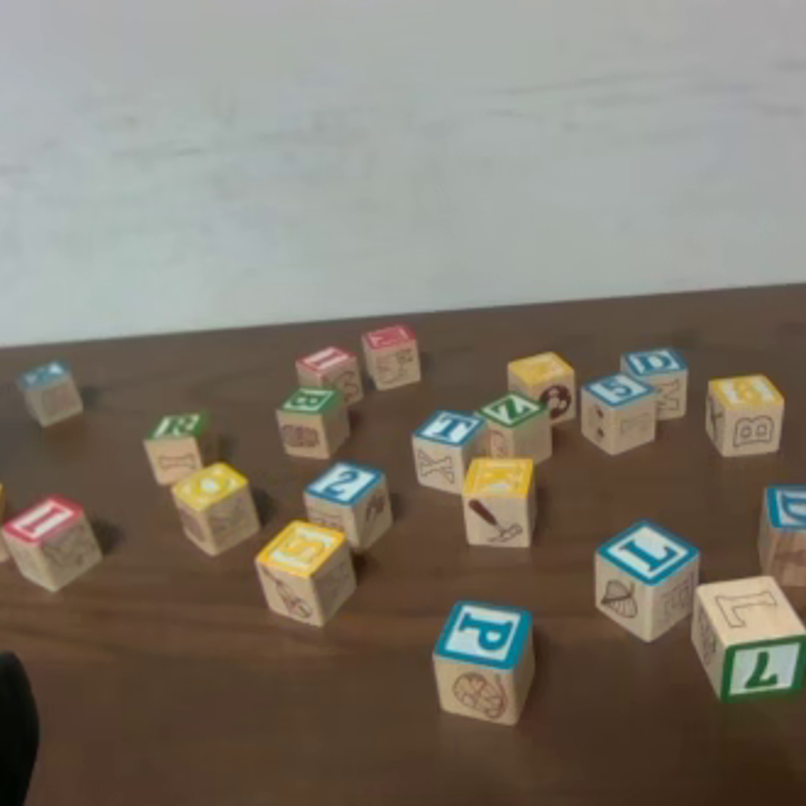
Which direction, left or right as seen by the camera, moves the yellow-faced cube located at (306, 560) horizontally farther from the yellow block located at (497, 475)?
left
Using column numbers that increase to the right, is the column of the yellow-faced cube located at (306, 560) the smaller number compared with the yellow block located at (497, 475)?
yes
